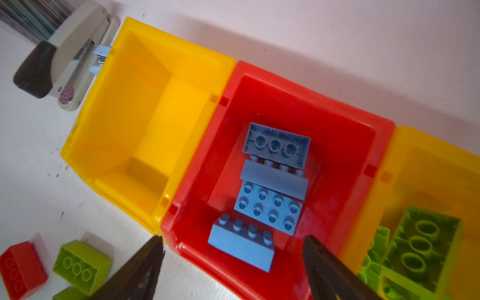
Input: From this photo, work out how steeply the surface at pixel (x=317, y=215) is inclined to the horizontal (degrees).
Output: 87 degrees
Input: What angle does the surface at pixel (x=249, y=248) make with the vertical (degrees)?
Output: 89 degrees
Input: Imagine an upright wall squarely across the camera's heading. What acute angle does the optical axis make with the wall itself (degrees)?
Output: 10 degrees
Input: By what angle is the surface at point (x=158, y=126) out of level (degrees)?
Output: 1 degree
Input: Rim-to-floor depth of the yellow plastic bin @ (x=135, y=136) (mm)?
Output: 76 mm
